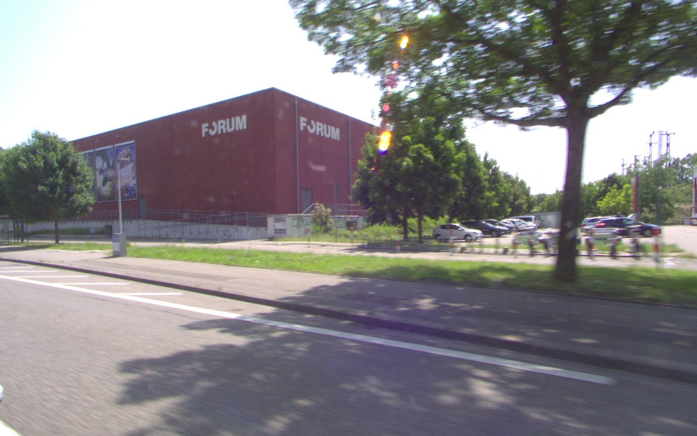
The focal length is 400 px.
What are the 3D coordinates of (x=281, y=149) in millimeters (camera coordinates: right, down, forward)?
(-5659, -5609, 34120)

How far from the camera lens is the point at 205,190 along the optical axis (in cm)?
3882

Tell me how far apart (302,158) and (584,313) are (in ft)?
104

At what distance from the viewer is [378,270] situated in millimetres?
10924

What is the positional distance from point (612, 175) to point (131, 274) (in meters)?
69.4

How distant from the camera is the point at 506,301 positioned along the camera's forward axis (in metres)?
7.27

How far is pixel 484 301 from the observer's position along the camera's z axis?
7296 millimetres

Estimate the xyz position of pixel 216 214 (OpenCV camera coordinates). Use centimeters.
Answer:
(-1246, -31, 3785)

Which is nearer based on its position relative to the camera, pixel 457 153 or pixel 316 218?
pixel 457 153

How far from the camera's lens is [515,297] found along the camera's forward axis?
24.6 feet

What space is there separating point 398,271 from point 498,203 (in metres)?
41.5

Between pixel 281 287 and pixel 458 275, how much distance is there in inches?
166

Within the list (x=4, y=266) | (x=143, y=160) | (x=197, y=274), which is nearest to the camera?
(x=197, y=274)

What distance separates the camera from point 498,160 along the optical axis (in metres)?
48.5

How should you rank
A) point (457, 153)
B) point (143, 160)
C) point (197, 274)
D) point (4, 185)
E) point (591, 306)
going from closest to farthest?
point (591, 306) → point (197, 274) → point (457, 153) → point (4, 185) → point (143, 160)

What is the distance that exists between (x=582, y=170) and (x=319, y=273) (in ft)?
23.0

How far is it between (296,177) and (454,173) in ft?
57.6

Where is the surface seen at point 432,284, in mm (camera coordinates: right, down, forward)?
(1966, 1473, 9175)

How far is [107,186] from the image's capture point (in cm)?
4924

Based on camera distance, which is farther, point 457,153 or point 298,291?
point 457,153

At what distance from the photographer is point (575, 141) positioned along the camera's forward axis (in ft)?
26.5

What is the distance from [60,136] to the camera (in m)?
30.4

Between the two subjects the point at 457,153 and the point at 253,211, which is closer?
the point at 457,153
